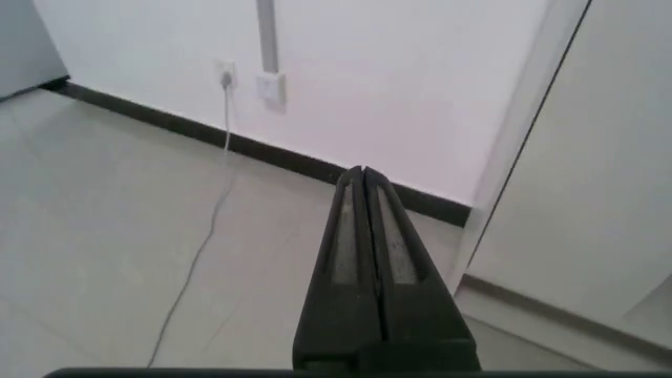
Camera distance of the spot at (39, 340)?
58.9 centimeters
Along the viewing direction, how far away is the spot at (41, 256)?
70.5 centimeters
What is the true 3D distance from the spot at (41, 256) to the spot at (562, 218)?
93.5 centimeters
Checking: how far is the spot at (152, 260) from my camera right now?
69.1 centimeters
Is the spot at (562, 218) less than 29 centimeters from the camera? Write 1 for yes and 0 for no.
0
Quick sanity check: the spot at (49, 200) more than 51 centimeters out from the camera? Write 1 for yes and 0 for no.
1
